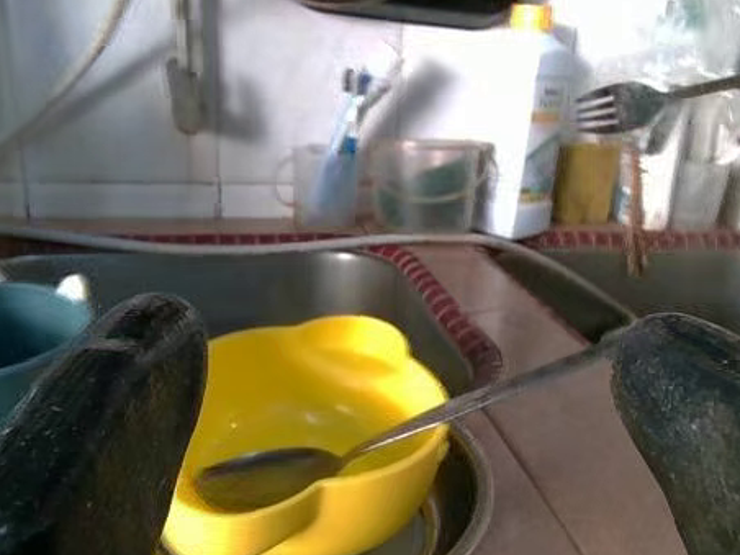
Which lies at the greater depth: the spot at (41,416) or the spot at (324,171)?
spot at (324,171)
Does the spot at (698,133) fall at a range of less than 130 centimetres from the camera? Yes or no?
Yes.
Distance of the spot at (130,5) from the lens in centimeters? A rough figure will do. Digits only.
62
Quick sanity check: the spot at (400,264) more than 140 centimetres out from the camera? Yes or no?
No.
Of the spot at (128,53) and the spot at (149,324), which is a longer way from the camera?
spot at (128,53)
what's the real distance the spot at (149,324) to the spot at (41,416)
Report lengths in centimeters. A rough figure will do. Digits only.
2
